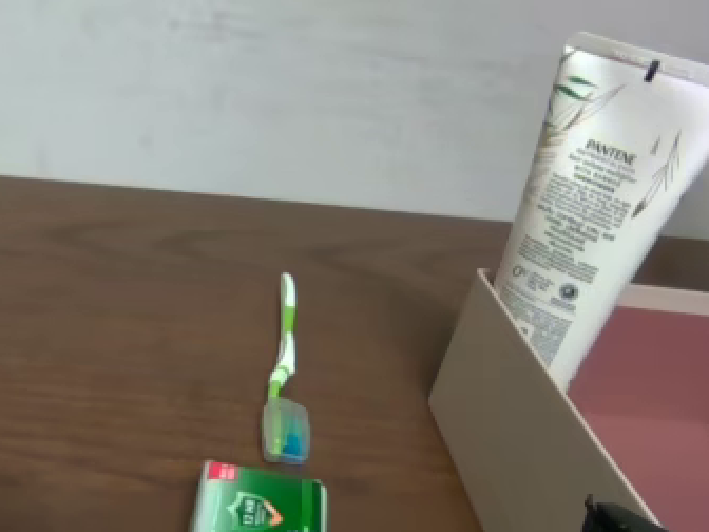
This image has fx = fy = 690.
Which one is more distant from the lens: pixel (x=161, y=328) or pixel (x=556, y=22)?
Pixel (x=556, y=22) is deeper.

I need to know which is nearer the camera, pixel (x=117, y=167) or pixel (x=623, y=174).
Going with pixel (x=623, y=174).

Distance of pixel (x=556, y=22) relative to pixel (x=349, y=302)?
Estimated: 12.0 in.

